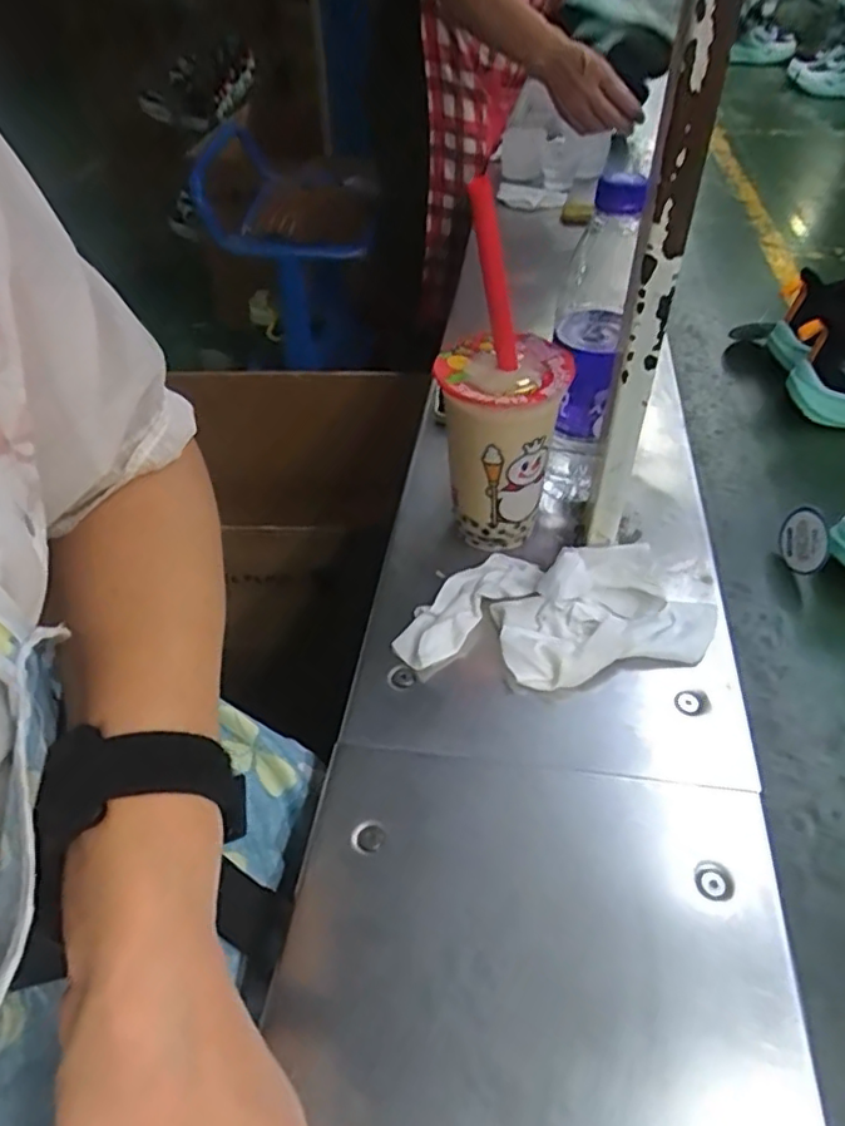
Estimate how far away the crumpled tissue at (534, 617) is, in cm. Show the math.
Edge pixels: (390, 644), (717, 617)
True span ≈ 21.9 cm
Apparent span = √((717 − 390)² + (644 − 617)²) = 328 px
Focal length ≈ 720 px
Distance = focal length × true span ÷ apparent span = 720 × 21.9 ÷ 328 = 48.1 cm
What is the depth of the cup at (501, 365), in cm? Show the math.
Edge pixels: (477, 176), (499, 550)
True span ≈ 24.9 cm
Apparent span = √((499 − 477)² + (550 − 176)²) = 375 px
Distance = focal length × true span ÷ apparent span = 720 × 24.9 ÷ 375 = 47.8 cm
